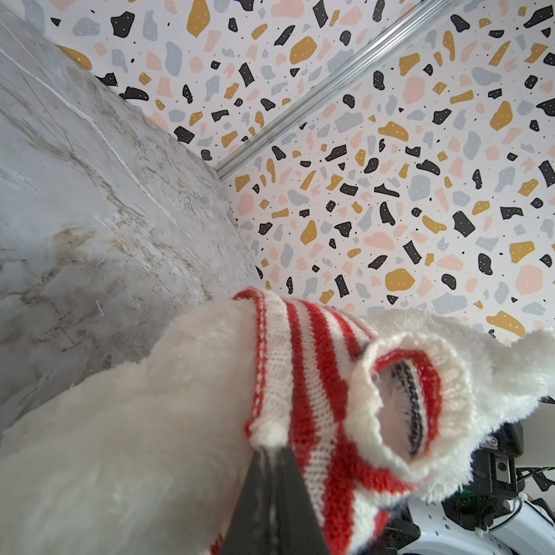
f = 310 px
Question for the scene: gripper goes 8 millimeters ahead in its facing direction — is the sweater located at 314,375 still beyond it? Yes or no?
Yes.
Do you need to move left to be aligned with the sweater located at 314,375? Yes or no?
No.
